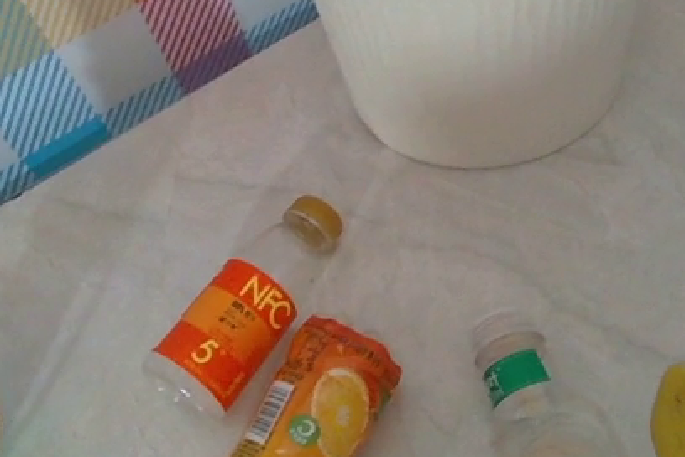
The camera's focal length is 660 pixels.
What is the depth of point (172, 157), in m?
0.585
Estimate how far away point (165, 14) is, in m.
0.651
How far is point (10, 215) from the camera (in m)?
0.587
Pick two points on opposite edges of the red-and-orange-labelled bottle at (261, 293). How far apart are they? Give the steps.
Actual span ≈ 15.8 cm
Edges: (174, 399), (332, 208)
Span in the image = √((332 - 174)² + (399 - 208)²) = 248 px
